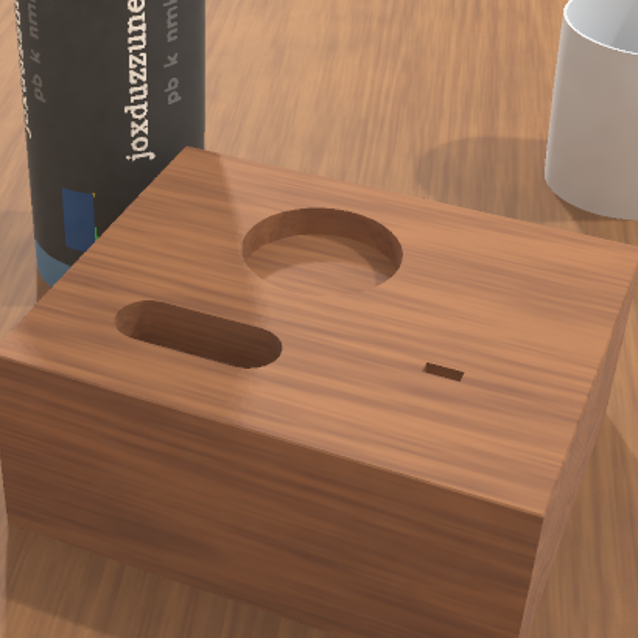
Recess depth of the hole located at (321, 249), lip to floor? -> about 0.01 m
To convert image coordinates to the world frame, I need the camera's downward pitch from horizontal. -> about 36°
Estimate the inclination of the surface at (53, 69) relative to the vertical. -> about 0°
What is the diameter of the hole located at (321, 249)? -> about 0.05 m
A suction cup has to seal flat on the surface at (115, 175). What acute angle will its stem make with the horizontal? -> about 0°
